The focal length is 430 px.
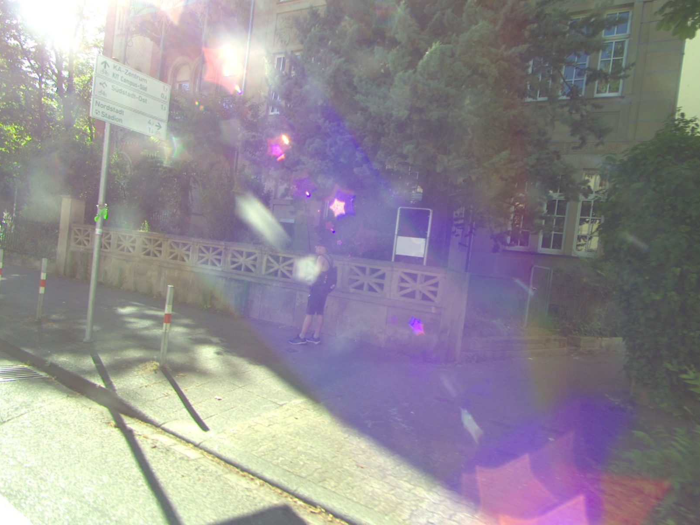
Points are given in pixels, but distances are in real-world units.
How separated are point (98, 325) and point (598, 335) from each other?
32.8ft

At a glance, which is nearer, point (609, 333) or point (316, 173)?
point (316, 173)

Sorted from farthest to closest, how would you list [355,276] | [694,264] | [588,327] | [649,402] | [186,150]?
[186,150] > [588,327] > [355,276] > [649,402] > [694,264]

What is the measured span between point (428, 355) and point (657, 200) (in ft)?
11.8

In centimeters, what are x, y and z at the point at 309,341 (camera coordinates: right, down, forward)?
(-66, 122, 696)

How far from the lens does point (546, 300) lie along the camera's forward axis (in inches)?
448

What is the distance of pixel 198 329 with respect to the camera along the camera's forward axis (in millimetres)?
7057

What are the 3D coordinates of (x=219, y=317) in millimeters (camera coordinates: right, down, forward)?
(-2535, 1034, 8398)

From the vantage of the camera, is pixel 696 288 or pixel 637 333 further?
pixel 637 333

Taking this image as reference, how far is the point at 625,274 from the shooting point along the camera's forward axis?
5316 millimetres

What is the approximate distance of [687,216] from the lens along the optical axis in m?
4.76

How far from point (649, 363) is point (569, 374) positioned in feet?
6.05

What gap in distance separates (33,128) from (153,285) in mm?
18016

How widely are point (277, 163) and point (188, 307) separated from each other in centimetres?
352

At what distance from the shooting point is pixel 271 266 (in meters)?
8.38

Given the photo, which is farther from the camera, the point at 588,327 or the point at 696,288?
the point at 588,327

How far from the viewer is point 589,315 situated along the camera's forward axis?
9720 mm

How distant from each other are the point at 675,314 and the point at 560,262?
6.75 m

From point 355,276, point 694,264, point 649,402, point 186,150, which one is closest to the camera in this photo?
point 694,264

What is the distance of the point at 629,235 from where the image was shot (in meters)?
4.83

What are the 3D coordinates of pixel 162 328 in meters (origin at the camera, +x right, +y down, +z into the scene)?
(-3.00, 1.02, 6.93)

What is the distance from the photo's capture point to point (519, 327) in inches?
362

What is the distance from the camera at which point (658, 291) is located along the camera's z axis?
494 centimetres
